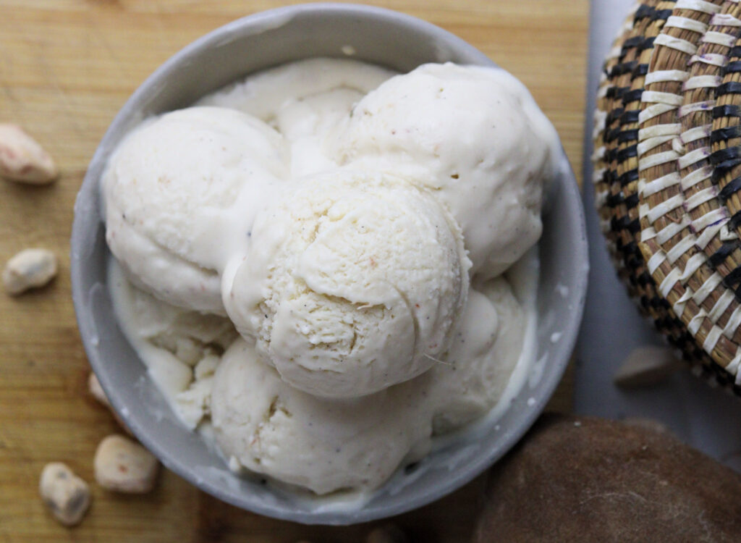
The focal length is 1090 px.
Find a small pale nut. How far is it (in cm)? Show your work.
Location: (646, 367)
Edge pixels: (613, 379), (676, 357)
Size in pixels = √((676 - 613)² + (379 - 357)²) = 67 px
Actual size ≈ 1.9 cm
Distance = focal length · actual size / size in pixels = 1090 · 1.9 / 67 = 30.9 cm
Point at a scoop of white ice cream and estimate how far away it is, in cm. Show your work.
Location: (350, 283)
Edge pixels: (237, 326), (462, 239)
Size in pixels = √((462 - 237)² + (326 - 239)²) = 241 px
Actual size ≈ 5.2 cm
Distance = focal length · actual size / size in pixels = 1090 · 5.2 / 241 = 23.5 cm
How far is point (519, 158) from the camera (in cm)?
25.5
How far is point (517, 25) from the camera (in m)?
0.307
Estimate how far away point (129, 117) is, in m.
0.274
